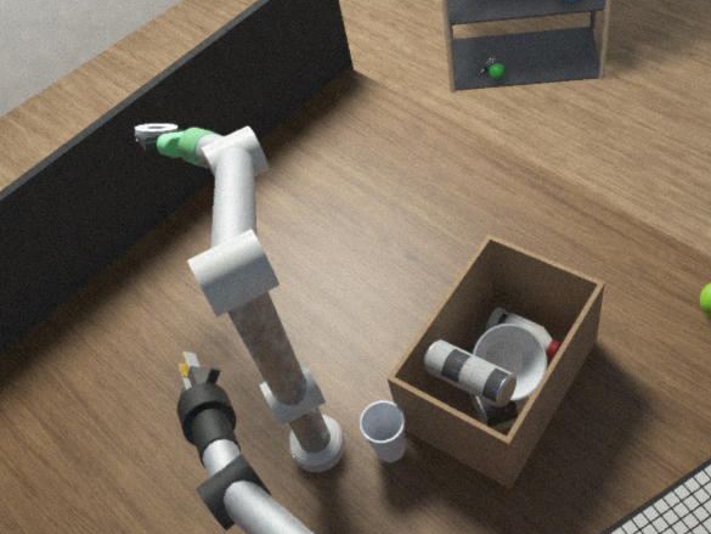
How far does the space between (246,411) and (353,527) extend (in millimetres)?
278

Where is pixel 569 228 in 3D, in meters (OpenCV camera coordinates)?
(0.396, -0.072, 1.507)

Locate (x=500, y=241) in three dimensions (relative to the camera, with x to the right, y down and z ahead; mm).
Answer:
(232, -41, 1306)

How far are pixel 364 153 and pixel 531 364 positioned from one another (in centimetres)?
63.5

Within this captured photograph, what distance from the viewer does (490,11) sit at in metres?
2.72

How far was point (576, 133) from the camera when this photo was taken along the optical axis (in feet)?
8.99

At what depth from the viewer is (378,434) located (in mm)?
1311

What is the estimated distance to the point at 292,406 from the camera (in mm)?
1153

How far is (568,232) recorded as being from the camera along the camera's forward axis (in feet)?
4.92

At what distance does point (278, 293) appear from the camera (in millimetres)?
1530

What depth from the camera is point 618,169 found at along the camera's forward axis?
103.16 inches

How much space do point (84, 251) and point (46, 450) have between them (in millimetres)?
380

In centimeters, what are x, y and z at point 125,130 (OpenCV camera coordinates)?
(-42.0, -24.9, 150.0)

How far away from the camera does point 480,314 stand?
1.43m

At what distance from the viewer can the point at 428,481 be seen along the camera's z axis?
1.27 m
